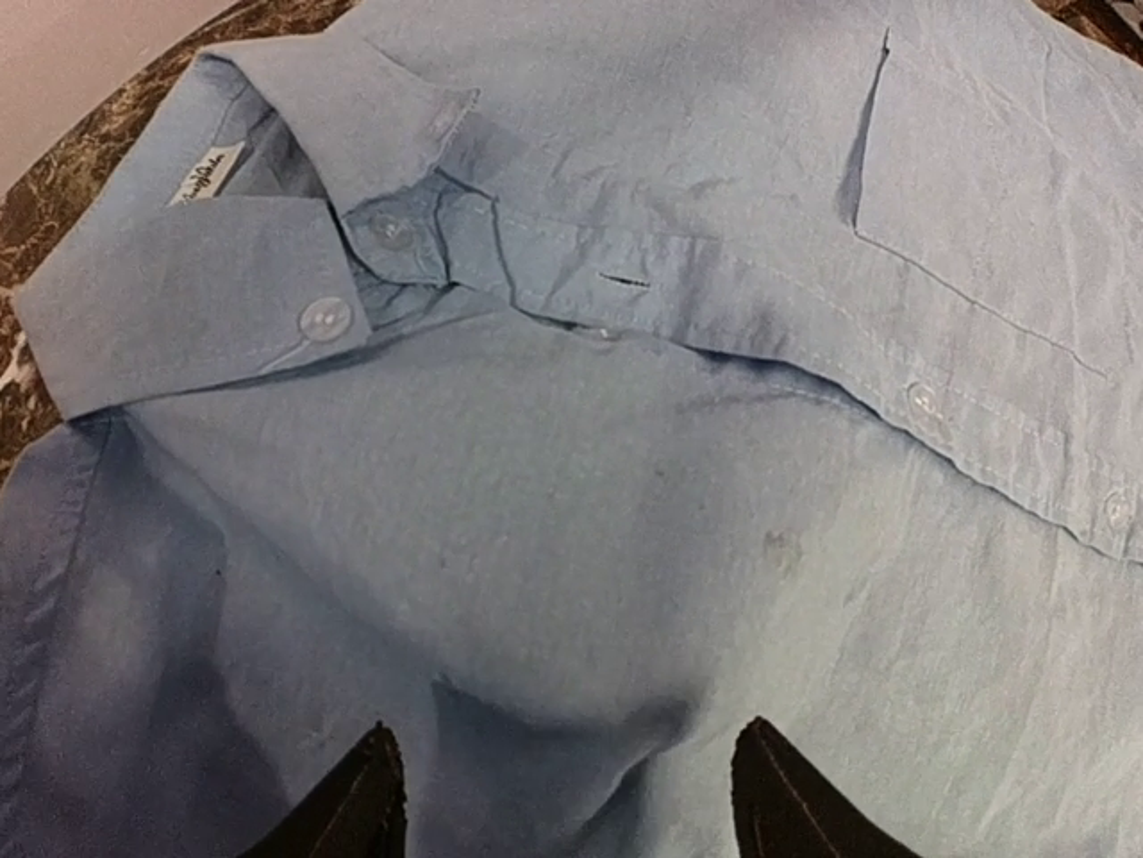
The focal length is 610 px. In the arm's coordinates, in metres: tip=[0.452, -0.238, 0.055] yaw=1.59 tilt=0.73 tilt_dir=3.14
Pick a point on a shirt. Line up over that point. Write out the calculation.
Shirt: pixel (613, 383)
Spot straight below the gripper: (569, 743)
Gap right in the image: about 0.010 m
Gap up in the image: about 0.073 m
Image right, in the arm's axes = (cos(yaw), sin(yaw)) = (cos(1.59), sin(1.59)) = (-0.019, 1.000)
Image up, in the arm's axes = (-sin(yaw), cos(yaw)) = (-1.000, -0.019)
Move = gap right * image right + gap up * image up = 0.010 * (-0.019, 1.000) + 0.073 * (-1.000, -0.019) = (-0.073, 0.009) m
Goal = tip + move = (0.452, -0.238) + (-0.073, 0.009) = (0.379, -0.229) m
Length of the move = sqrt((-0.073)^2 + 0.009^2) = 0.074 m
Lined up before the move (within 0.02 m)? 0.074 >= 0.02, so no
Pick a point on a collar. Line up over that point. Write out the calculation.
Collar: pixel (161, 299)
Spot straight below the gripper: (569, 743)
Gap right in the image: about -0.094 m
Gap up in the image: about 0.091 m
Image right, in the arm's axes = (cos(yaw), sin(yaw)) = (cos(1.59), sin(1.59)) = (-0.019, 1.000)
Image up, in the arm's axes = (-sin(yaw), cos(yaw)) = (-1.000, -0.019)
Move = gap right * image right + gap up * image up = -0.094 * (-0.019, 1.000) + 0.091 * (-1.000, -0.019) = (-0.089, -0.096) m
Goal = tip + move = (0.452, -0.238) + (-0.089, -0.096) = (0.363, -0.334) m
Length of the move = sqrt((-0.089)^2 + (-0.096)^2) = 0.131 m
Lined up before the move (within 0.02 m)? 0.131 >= 0.02, so no
